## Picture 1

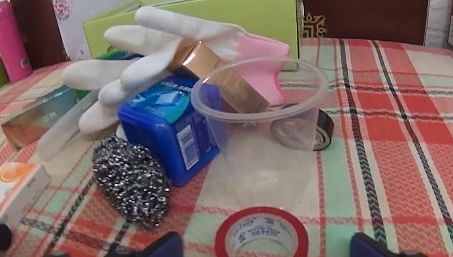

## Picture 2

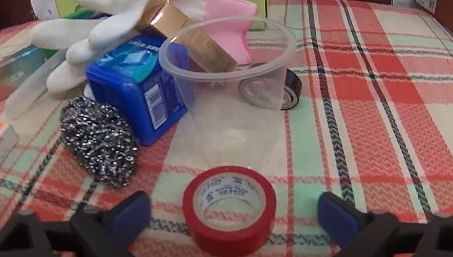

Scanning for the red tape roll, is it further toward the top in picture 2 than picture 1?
Yes

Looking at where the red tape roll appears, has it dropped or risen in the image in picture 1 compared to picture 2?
Dropped

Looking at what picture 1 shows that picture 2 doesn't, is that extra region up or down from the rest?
Up

